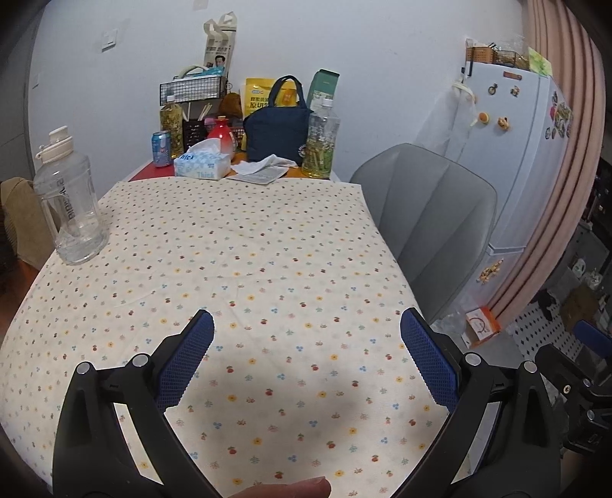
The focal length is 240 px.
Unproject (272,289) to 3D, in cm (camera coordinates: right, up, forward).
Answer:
(-4.3, -5.8, 30.6)

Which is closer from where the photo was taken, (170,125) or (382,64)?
(170,125)

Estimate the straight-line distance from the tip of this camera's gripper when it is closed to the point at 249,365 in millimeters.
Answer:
137

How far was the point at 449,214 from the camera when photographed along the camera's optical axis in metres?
0.552

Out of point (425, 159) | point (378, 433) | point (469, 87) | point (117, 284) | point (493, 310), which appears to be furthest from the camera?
point (493, 310)

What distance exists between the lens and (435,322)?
95.1cm

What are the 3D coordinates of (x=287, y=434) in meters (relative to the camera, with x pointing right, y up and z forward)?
(-0.017, -0.171, 0.163)

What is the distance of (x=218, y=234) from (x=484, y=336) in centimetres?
141.1

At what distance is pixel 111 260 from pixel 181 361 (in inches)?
13.59

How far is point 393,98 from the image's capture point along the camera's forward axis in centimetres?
89.9

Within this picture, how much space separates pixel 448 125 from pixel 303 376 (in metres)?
1.300

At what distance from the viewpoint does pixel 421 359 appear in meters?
0.084

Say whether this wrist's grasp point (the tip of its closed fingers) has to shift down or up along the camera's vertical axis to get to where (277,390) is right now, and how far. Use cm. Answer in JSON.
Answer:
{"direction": "down", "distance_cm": 10.8}

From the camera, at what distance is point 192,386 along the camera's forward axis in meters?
0.182

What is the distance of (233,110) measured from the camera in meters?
0.797

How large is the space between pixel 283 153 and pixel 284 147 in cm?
1.7

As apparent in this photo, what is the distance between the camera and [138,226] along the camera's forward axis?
1.205 ft

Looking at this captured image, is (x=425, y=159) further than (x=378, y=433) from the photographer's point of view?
Yes

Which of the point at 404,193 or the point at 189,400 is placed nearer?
the point at 189,400

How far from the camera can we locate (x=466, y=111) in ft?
2.707

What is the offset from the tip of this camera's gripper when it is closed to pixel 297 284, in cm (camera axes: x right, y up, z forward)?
(-1.2, -1.9, 19.1)

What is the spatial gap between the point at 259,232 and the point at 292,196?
0.172 metres

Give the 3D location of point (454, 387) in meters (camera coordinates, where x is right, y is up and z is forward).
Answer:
(0.049, -0.047, 0.056)

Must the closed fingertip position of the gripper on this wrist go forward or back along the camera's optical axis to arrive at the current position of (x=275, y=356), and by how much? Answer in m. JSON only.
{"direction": "forward", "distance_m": 0.099}

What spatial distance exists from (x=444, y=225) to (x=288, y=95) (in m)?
0.661

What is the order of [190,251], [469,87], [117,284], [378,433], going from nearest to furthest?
1. [378,433]
2. [117,284]
3. [190,251]
4. [469,87]

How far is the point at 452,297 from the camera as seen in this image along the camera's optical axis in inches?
19.28
